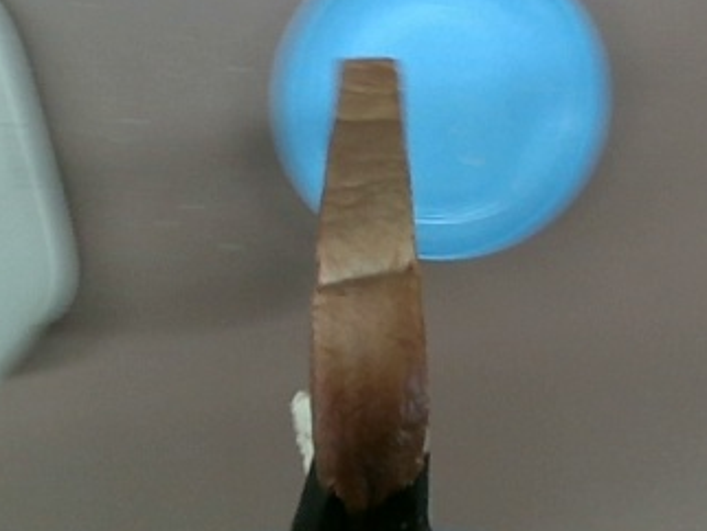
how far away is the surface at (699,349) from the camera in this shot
0.599 metres

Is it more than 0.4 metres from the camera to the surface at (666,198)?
Yes

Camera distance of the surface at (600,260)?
0.572 metres

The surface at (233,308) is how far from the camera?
0.575 metres

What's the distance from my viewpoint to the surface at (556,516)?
0.641 metres

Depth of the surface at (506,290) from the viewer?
0.577 metres

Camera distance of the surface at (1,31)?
0.497 metres

